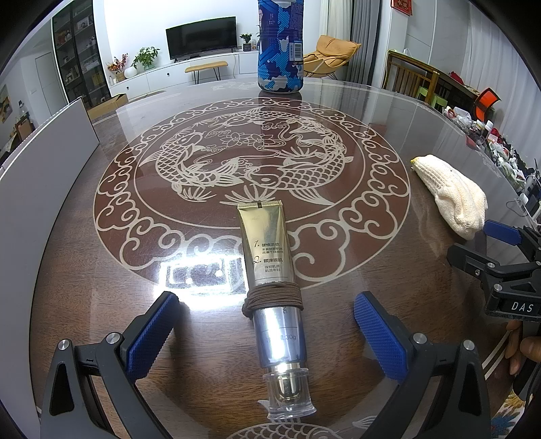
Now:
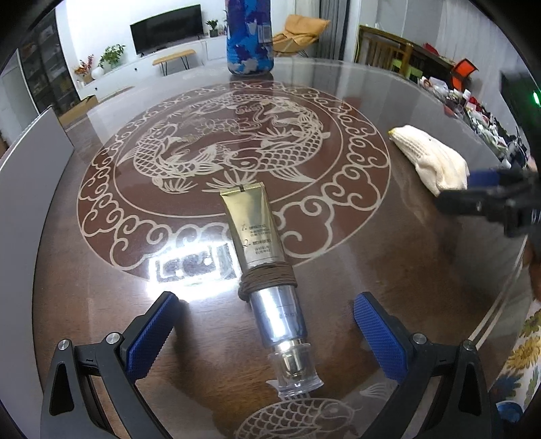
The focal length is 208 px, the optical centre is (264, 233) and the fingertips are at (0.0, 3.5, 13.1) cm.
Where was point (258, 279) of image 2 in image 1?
[264, 297]
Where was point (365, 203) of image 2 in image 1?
[382, 232]
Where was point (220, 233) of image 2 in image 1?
[232, 247]
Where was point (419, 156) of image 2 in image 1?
[439, 187]
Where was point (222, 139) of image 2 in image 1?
[246, 153]
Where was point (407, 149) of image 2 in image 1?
[428, 179]
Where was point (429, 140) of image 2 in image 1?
[451, 171]
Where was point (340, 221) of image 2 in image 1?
[354, 247]
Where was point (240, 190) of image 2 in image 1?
[258, 206]
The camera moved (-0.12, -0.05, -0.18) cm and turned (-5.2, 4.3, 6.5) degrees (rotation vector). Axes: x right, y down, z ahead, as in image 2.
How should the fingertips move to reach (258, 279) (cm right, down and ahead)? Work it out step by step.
Match in image 1: (264, 297)
Lens distortion: small
With the camera's turn undone = (264, 297) rotated by (5.2, -4.3, -6.5) degrees = (255, 277)
Shift in x = 255 - 258 = -3 px, too small to triangulate
Estimated depth ≈ 10.6 cm
Right of the camera = (x - centre x) × depth / focal length = (258 - 264) × 10.6 / 208 = -0.3 cm
Down from the camera = (y - centre y) × depth / focal length = (279 - 233) × 10.6 / 208 = 2.3 cm
From the fingertips = (right, down, depth) - fingertips = (-0.3, 2.3, 10.6) - (0.0, 3.5, 13.1) = (-0.3, -1.2, -2.5) cm
Between the fingers? maybe
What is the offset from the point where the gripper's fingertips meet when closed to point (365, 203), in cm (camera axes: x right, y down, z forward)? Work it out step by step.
Match in image 1: (382, 232)
Lens distortion: too large to triangulate
Estimated depth ≈ 14.7 cm
Right of the camera ≈ 7.9 cm
Down from the camera ≈ -2.3 cm
From the fingertips = (right, down, depth) - fingertips = (7.9, -2.3, 14.7) - (0.0, 3.5, 13.1) = (7.9, -5.8, 1.6) cm
Between the fingers? no
